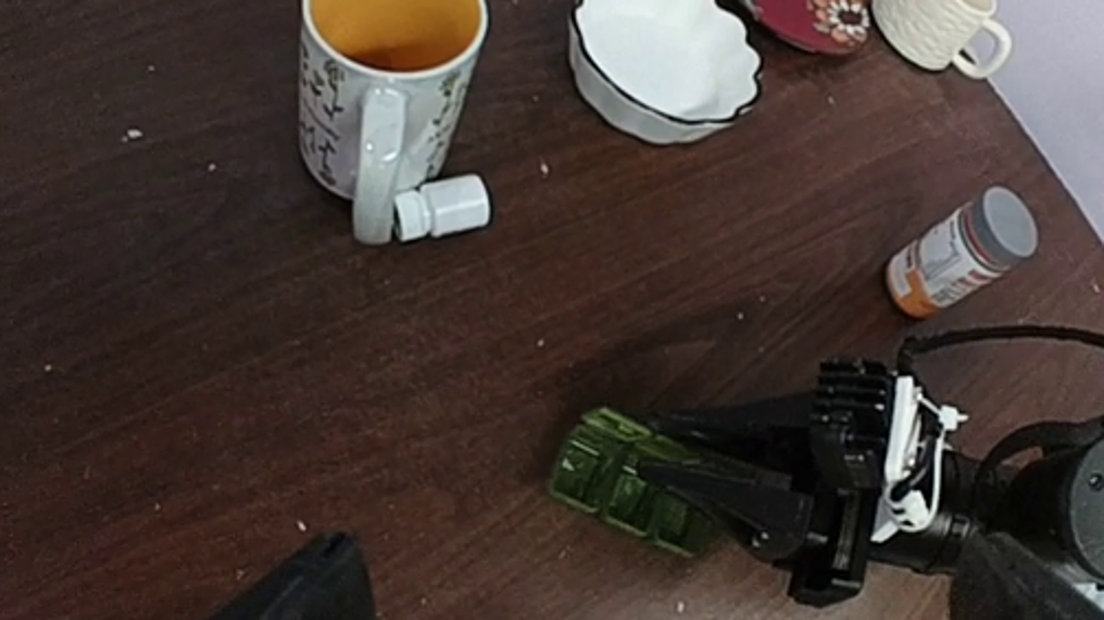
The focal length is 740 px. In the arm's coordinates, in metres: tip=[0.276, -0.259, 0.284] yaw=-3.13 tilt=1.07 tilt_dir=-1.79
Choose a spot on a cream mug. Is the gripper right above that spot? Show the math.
Cream mug: pixel (390, 9)
Spot straight below the gripper: (441, 616)
Offset right in the image ≈ -0.081 m
Offset up in the image ≈ 0.276 m
Image right, in the arm's axes = (cos(yaw), sin(yaw)) = (cos(-3.13), sin(-3.13)) = (-1.000, -0.012)
Image up, in the arm's axes = (-sin(yaw), cos(yaw)) = (0.012, -1.000)
Move = offset right × image right + offset up × image up = -0.081 × (-1.000, -0.012) + 0.276 × (0.012, -1.000) = (0.084, -0.275) m
New position = tip + move = (0.276, -0.259) + (0.084, -0.275) = (0.360, -0.534) m
Distance to move = √(0.084² + (-0.275)²) = 0.288 m
Lined up (within 0.02 m)? 0.288 ≥ 0.02, so no
